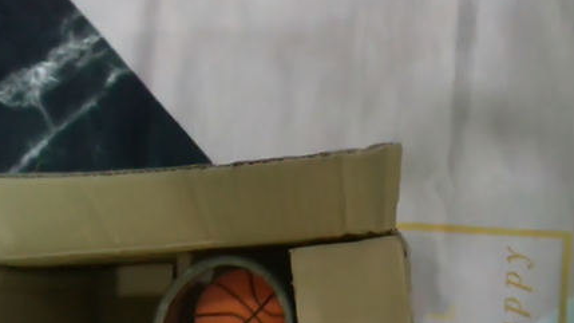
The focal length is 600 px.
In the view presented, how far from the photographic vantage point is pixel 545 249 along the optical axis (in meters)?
0.406

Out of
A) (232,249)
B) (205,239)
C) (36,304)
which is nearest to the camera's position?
(205,239)

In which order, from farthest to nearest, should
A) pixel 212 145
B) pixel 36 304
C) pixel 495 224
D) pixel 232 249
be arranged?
pixel 212 145 > pixel 495 224 > pixel 232 249 > pixel 36 304

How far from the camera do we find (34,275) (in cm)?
33.8

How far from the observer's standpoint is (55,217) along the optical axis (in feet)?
0.867

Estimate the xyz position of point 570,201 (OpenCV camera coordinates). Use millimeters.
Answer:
(197, 28, 409)

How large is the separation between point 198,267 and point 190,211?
0.379 ft

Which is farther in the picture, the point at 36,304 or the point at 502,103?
the point at 502,103

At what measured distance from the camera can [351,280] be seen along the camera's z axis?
277 millimetres

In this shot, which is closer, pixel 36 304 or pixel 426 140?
pixel 36 304

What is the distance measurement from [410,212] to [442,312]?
0.073 meters

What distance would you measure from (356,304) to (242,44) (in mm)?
236

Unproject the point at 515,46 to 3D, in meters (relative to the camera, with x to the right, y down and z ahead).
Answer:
(0.164, -0.082, 0.427)

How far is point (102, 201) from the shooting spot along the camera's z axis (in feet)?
0.843

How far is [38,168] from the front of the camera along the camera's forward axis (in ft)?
1.472

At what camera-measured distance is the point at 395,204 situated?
267 millimetres

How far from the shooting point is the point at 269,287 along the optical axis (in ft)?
1.176

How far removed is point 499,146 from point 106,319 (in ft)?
0.981

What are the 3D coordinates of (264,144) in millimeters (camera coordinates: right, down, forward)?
(-16, -12, 435)

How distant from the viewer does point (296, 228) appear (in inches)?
10.72

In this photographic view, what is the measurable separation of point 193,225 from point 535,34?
0.968 ft

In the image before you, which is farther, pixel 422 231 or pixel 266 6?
pixel 266 6

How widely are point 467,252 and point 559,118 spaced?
0.379 feet
